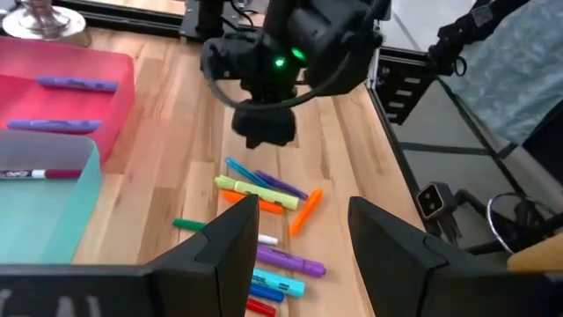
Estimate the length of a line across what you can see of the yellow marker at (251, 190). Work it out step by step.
True size ≈ 12.3 cm
Edges: (214, 179), (297, 204)
Apparent size = √((297 - 214)² + (204 - 179)²) = 87 px
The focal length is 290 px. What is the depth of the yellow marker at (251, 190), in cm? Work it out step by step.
Depth = focal length · true size / apparent size = 290 · 12.3 / 87 = 41.0 cm
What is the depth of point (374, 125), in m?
0.58
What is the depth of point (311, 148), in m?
0.50
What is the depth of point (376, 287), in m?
0.08
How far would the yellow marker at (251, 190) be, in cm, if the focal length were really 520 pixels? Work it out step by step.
Depth = focal length · true size / apparent size = 520 · 12.3 / 87 = 73.5 cm
